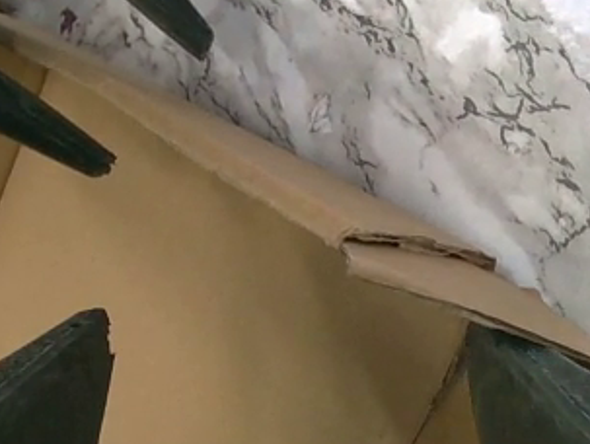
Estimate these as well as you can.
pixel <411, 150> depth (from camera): 0.196 metres
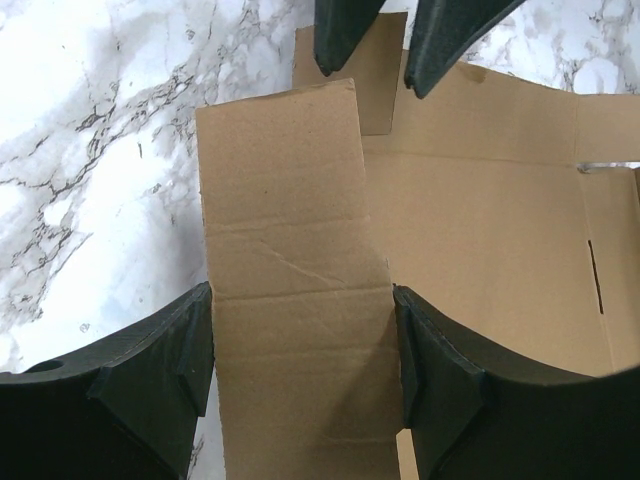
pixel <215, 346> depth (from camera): 0.132 metres
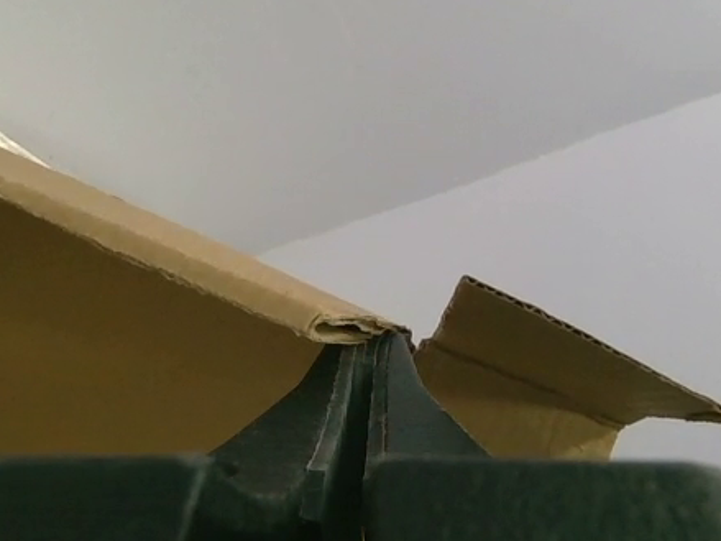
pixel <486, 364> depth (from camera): 0.169 metres
